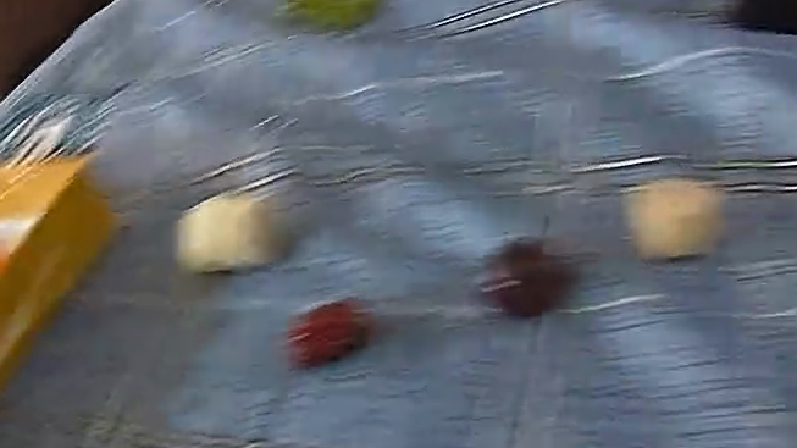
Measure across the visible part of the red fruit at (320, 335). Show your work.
Real size ≈ 3.2 cm
Edge pixels: (288, 347), (373, 317)
Apparent size = √((373 − 288)² + (347 − 317)²) = 90 px
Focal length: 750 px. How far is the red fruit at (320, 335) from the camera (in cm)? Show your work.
Depth = focal length × real size ÷ apparent size = 750 × 3.2 ÷ 90 = 26.7 cm
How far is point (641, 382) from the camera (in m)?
0.227
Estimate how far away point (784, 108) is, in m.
0.293
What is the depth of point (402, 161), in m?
0.334
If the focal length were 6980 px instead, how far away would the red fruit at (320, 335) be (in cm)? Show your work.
Depth = focal length × real size ÷ apparent size = 6980 × 3.2 ÷ 90 = 248.2 cm
